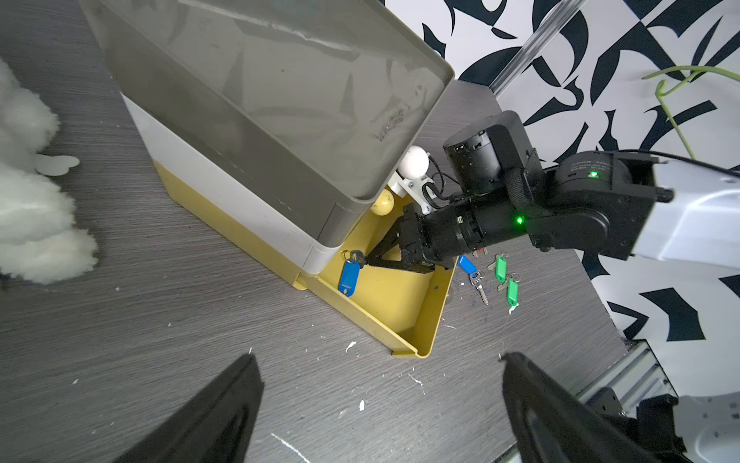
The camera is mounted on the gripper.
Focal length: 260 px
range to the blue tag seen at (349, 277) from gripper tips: 257 mm
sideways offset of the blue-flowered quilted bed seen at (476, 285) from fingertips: blue-flowered quilted bed not found
